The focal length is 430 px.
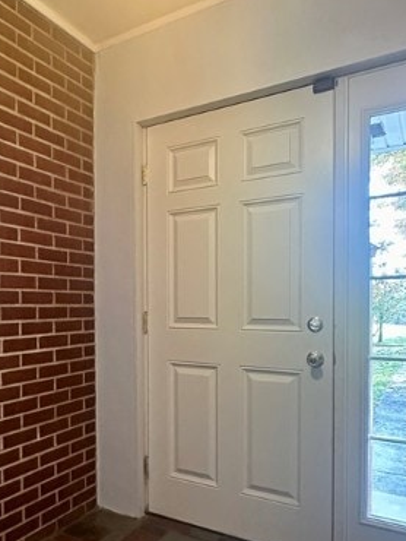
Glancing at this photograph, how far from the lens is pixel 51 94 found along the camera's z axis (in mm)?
2129

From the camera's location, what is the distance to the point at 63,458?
6.62 feet

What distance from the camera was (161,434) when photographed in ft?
7.25

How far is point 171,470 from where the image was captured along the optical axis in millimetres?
2166

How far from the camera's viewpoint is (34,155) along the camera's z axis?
1995 mm

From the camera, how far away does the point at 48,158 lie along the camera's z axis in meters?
2.08

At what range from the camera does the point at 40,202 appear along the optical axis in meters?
2.01

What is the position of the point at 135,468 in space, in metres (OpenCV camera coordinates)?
(-0.37, 1.07, 2.16)

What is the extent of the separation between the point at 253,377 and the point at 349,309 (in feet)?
1.74

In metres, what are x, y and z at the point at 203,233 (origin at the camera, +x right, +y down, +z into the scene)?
(-0.01, -0.17, 2.19)

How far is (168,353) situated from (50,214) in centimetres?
93

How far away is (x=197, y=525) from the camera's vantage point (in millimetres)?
2067

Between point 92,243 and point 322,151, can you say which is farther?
point 92,243

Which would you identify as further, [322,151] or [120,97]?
[120,97]

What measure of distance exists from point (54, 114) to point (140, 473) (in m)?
1.90

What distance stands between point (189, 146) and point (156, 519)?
1.93 metres

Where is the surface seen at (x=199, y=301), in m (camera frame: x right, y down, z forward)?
(-0.03, 0.17, 2.19)

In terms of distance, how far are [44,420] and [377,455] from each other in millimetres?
1482

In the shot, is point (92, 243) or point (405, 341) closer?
point (405, 341)

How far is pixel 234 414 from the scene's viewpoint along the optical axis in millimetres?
2065

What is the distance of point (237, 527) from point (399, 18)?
2.24m
